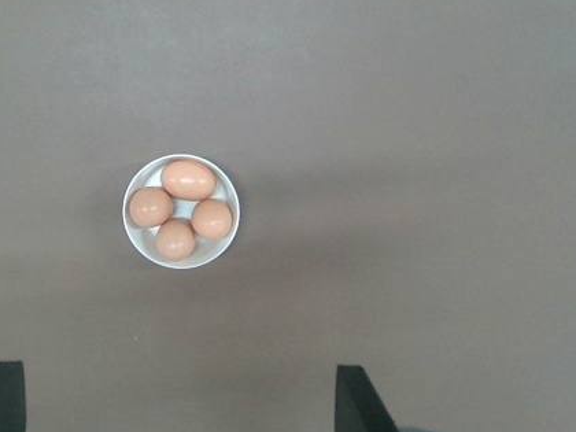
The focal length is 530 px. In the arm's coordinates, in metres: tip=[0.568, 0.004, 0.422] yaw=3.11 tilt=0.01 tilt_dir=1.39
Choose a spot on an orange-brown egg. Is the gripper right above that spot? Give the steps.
Orange-brown egg: pixel (187, 180)
Spot straight below the gripper: (206, 194)
Error right in the image: about -0.019 m
Error up in the image: about 0.015 m
Image right, in the arm's axes = (cos(yaw), sin(yaw)) = (cos(3.11), sin(3.11)) = (-1.000, 0.032)
Image up, in the arm's axes = (-sin(yaw), cos(yaw)) = (-0.032, -1.000)
Move = error right * image right + error up * image up = -0.019 * (-1.000, 0.032) + 0.015 * (-0.032, -1.000) = (0.019, -0.016) m
Target = tip + move = (0.568, 0.004) + (0.019, -0.016) = (0.587, -0.012) m
Distance to move = sqrt(0.019^2 + (-0.016)^2) = 0.025 m
Lined up (within 0.02 m)? 0.025 >= 0.02, so no
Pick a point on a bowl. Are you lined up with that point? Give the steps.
Bowl: pixel (206, 250)
Spot straight below the gripper: (206, 194)
Error right in the image: about -0.001 m
Error up in the image: about -0.059 m
Image right, in the arm's axes = (cos(yaw), sin(yaw)) = (cos(3.11), sin(3.11)) = (-1.000, 0.032)
Image up, in the arm's axes = (-sin(yaw), cos(yaw)) = (-0.032, -1.000)
Move = error right * image right + error up * image up = -0.001 * (-1.000, 0.032) + (-0.059) * (-0.032, -1.000) = (0.003, 0.059) m
Target = tip + move = (0.568, 0.004) + (0.003, 0.059) = (0.571, 0.063) m
Distance to move = sqrt(0.003^2 + 0.059^2) = 0.059 m
Lined up (within 0.02 m)? 0.059 >= 0.02, so no
